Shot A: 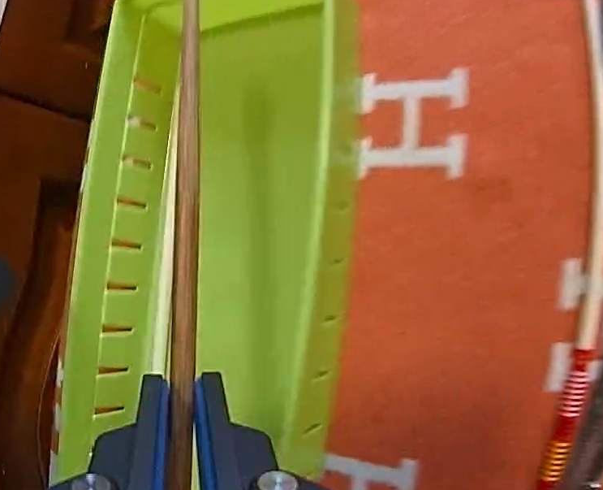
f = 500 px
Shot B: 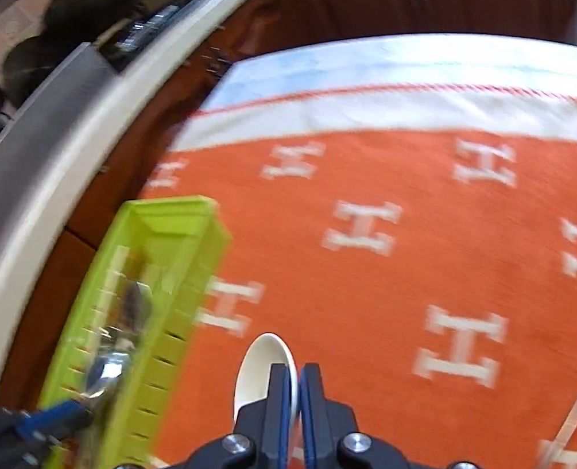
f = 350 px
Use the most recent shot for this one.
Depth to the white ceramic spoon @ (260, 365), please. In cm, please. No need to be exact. approximately 15 cm
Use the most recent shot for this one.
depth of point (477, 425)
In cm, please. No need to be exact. approximately 15 cm
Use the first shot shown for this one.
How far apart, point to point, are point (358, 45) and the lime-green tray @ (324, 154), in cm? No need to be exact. approximately 8 cm
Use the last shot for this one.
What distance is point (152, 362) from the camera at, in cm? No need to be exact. approximately 22 cm
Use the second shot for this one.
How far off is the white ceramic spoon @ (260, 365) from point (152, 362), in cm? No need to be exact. approximately 11 cm
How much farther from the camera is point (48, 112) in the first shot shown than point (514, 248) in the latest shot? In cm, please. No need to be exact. 12 cm
